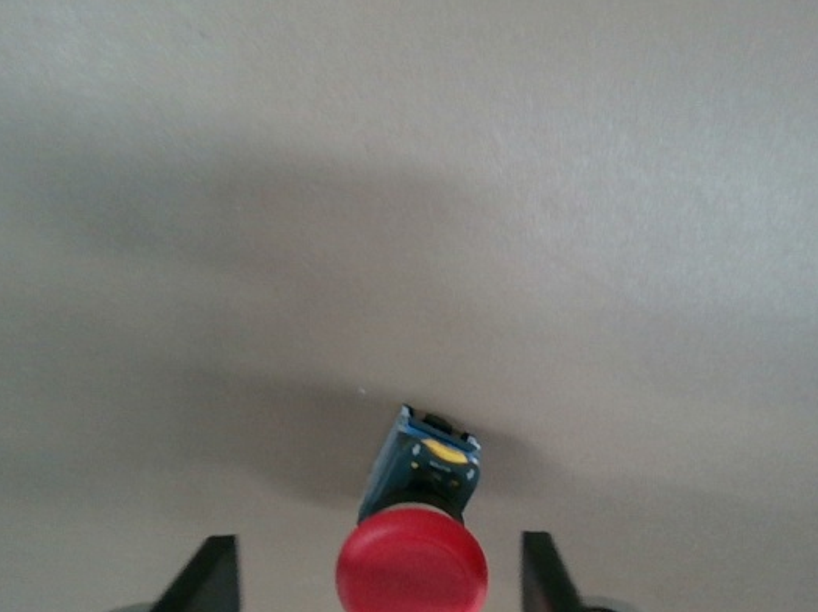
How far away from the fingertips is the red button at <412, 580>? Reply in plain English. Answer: Something like 1.8 cm.
